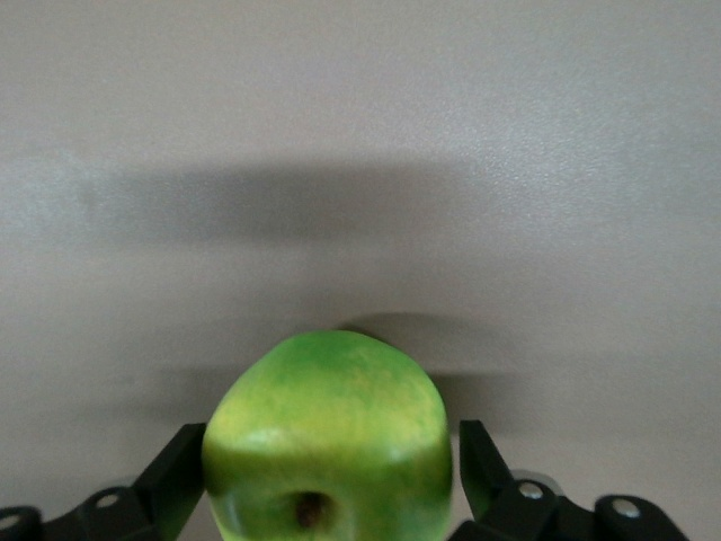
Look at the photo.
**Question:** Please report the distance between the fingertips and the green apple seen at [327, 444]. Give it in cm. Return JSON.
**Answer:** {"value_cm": 5.2}

